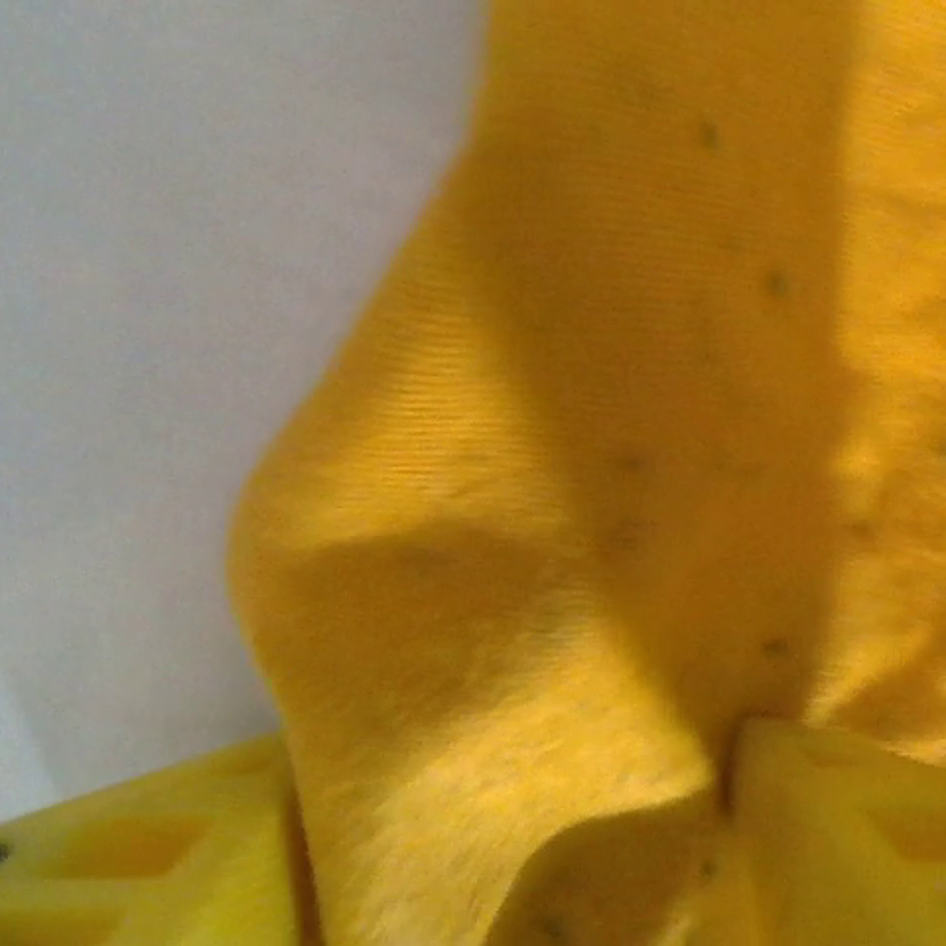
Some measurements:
- Which way, and how far, should the hand shift sideways to be centered on the cloth at pixel (732, 408)?
- 2.2 cm to the right, roughly.
- Determine the axial distance between the fingertips and the cloth at pixel (732, 408).
- Close to 1.6 cm.
